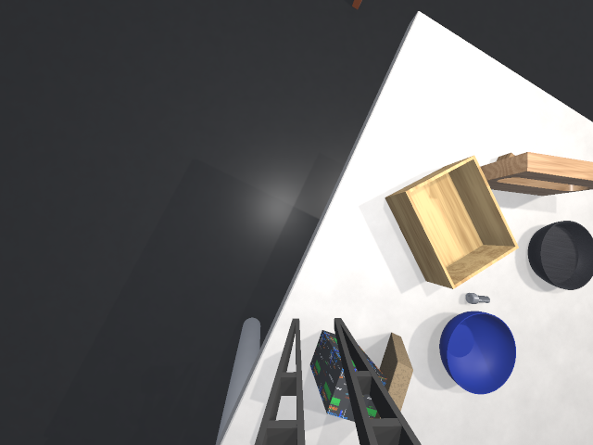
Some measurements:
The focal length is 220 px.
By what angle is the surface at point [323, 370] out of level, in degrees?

90°.

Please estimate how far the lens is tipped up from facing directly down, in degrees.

9°.

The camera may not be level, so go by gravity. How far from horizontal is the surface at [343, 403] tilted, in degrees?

0°.

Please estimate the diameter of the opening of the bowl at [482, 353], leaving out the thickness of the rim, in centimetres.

12.2 cm.

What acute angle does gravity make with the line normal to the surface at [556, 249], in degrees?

0°.

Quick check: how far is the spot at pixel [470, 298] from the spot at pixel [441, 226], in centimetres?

13.8 cm.

